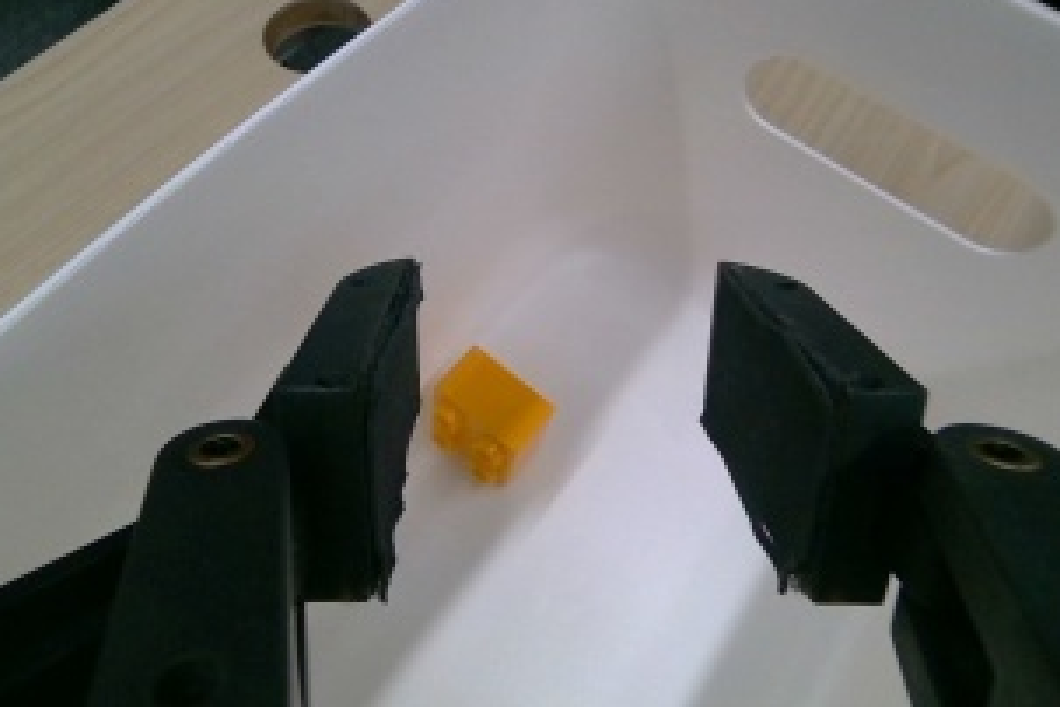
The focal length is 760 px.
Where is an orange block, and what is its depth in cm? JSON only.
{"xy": [491, 414], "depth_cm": 22.2}
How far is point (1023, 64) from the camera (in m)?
0.160
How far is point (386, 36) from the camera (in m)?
0.142
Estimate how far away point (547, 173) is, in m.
0.240
